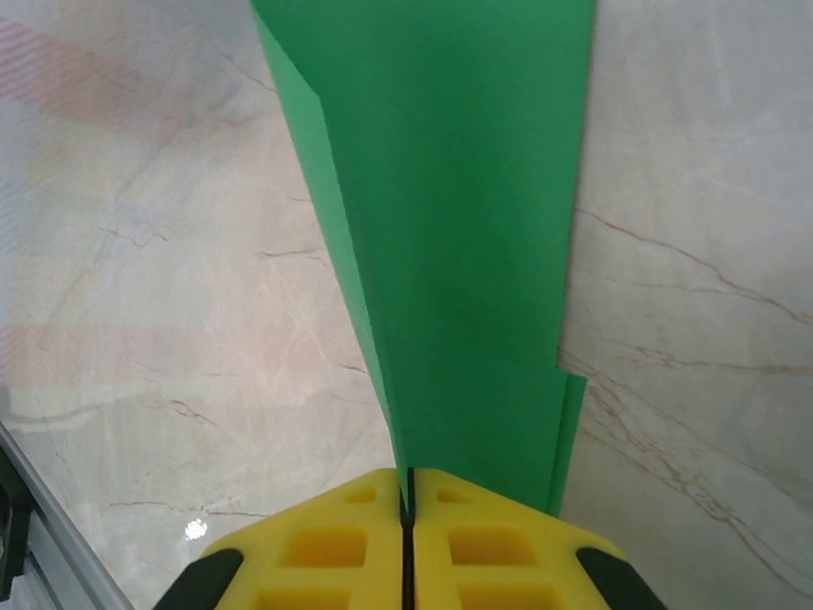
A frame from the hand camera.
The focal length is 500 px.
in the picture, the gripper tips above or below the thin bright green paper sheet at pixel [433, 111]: below
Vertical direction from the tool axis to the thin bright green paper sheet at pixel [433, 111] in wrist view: up
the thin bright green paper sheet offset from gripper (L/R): right: 6 millimetres
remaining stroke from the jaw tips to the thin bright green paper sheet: 56 millimetres
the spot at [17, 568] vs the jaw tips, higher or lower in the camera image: lower
